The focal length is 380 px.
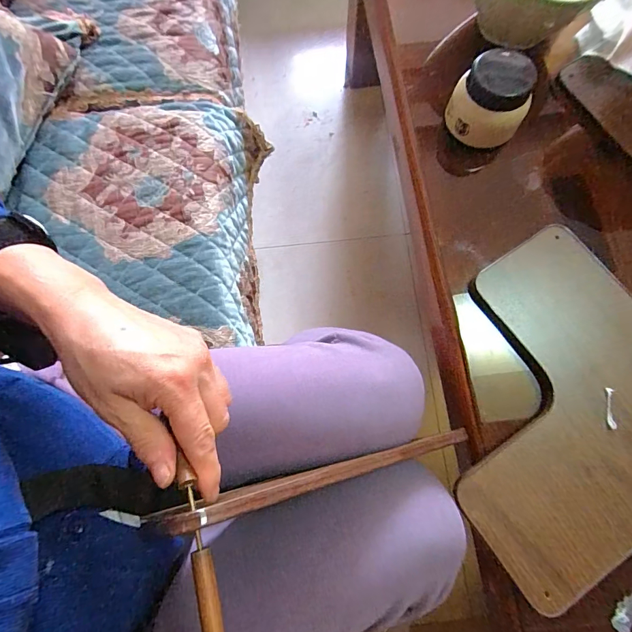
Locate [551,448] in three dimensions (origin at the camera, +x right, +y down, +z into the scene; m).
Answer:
(0.218, 0.123, 0.351)

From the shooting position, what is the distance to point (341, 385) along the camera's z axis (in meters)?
0.345

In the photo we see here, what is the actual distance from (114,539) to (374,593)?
19.9 cm

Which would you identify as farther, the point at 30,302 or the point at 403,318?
the point at 403,318

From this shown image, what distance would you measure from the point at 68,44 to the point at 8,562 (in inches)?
26.77

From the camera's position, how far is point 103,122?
0.571 meters

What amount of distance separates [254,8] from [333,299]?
3.182ft

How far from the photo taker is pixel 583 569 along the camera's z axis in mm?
322

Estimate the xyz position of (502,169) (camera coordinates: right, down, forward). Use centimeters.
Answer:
(24.1, -18.9, 48.7)

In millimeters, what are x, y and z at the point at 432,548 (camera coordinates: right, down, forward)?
(92, 183, 298)

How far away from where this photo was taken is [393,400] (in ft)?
1.135

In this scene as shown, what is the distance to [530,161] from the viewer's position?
1.548 feet

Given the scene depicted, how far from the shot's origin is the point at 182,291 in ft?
1.598

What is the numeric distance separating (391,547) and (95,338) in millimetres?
262

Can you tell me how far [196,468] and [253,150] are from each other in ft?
1.985

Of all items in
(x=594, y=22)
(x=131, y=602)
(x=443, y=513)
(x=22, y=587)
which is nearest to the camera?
(x=22, y=587)

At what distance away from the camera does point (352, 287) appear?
0.903 m

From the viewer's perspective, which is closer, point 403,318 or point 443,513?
point 443,513

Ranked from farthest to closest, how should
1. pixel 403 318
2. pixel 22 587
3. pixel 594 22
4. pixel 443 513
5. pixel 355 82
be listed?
pixel 355 82 → pixel 403 318 → pixel 594 22 → pixel 443 513 → pixel 22 587

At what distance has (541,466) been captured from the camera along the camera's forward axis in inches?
13.69

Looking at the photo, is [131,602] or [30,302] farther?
[131,602]

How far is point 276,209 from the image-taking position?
0.946 meters

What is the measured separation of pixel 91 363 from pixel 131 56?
23.70 inches
